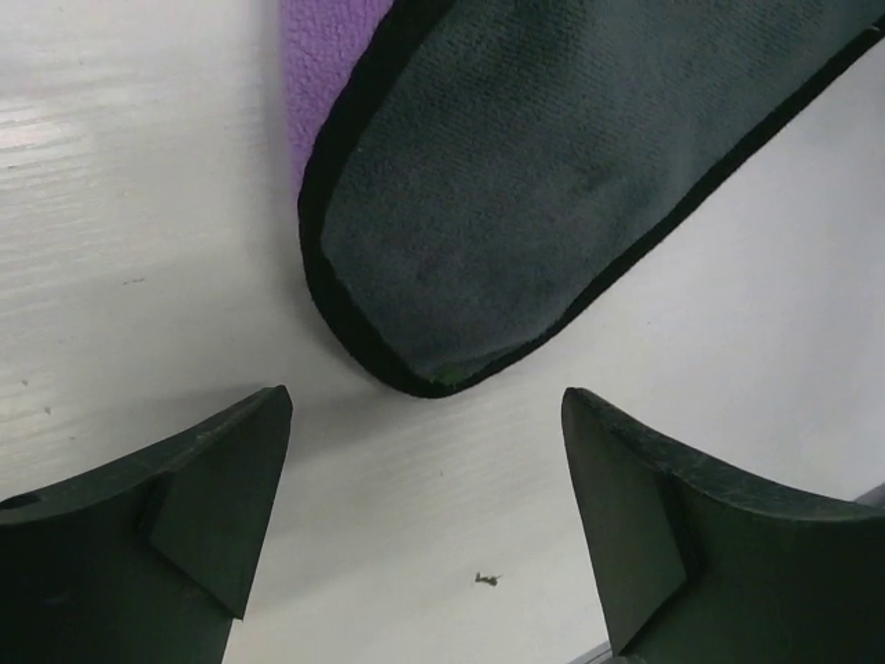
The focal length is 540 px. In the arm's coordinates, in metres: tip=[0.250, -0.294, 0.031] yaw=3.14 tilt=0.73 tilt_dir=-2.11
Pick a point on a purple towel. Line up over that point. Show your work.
Purple towel: at (327, 33)
Where the gripper would land: (404, 379)
Gap right in the picture: about -0.018 m
Gap up in the picture: about 0.092 m
Picture right, in the arm's axes = (cos(yaw), sin(yaw)) = (cos(3.14), sin(3.14)) = (-1.000, 0.002)
Picture up, in the arm's axes = (-sin(yaw), cos(yaw)) = (-0.002, -1.000)
Move = gap right * picture right + gap up * picture up = -0.018 * (-1.000, 0.002) + 0.092 * (-0.002, -1.000) = (0.018, -0.092) m
Goal = tip + move = (0.250, -0.294) + (0.018, -0.092) = (0.268, -0.386) m
Distance to move = sqrt(0.018^2 + (-0.092)^2) = 0.094 m
Lined up to begin with (within 0.02 m)? 0.094 >= 0.02, so no
